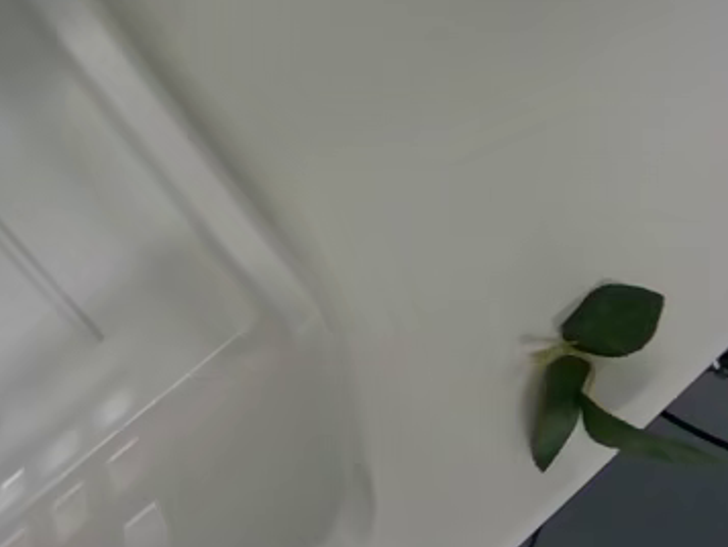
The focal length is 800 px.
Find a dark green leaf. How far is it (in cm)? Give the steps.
Position in the image: (610, 317)
Edge pixels: (576, 310), (655, 330)
Span in pixels = √((655 − 576)² + (330 − 310)²) = 81 px
Physical span ≈ 3.8 cm
Distance from the camera = focal length × physical span ÷ span in pixels = 800 × 3.8 ÷ 81 = 37.5 cm
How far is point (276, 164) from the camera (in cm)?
31.1
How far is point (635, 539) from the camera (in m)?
1.464
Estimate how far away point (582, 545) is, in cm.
143.5
